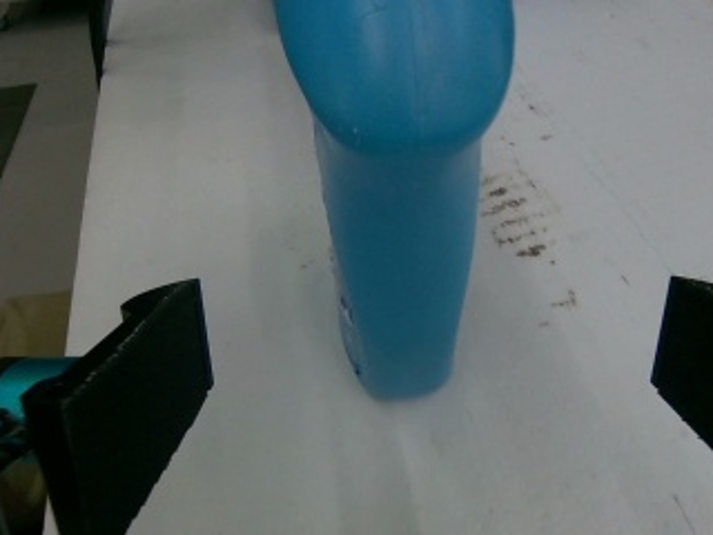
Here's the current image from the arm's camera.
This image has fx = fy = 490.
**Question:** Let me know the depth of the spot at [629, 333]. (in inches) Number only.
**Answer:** 8.7

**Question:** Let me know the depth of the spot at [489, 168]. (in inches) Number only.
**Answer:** 11.5

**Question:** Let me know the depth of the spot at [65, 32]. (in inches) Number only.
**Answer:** 74.1

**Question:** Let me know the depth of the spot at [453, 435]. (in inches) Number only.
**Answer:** 7.9

